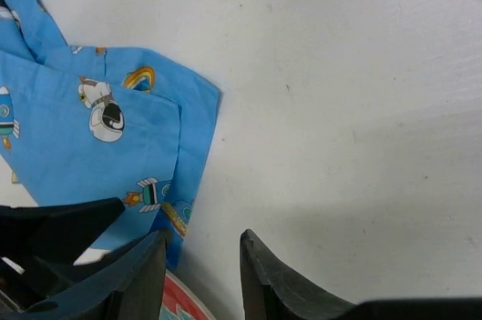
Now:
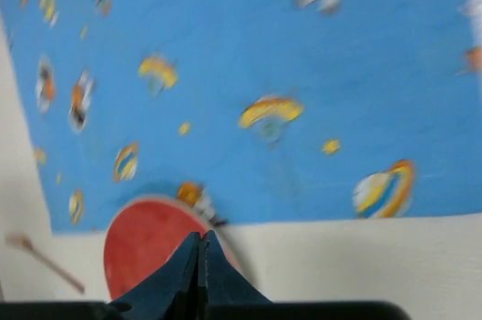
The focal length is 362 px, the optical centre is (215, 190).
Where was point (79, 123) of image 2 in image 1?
hidden
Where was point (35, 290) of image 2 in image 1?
out of view
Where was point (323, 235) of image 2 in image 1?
hidden
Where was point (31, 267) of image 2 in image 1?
hidden
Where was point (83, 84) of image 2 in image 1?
hidden
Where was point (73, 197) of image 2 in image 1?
hidden
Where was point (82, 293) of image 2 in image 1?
out of view
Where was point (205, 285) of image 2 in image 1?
on the gripper
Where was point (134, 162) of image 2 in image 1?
hidden
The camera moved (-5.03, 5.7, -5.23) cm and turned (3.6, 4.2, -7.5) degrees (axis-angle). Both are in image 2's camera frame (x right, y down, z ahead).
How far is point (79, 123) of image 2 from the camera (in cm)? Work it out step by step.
Match in image 1: hidden, so can't triangulate
Depth ≈ 45.7 cm
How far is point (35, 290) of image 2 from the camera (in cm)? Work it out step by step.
Match in image 1: out of view, so can't triangulate
Depth ≈ 64.8 cm
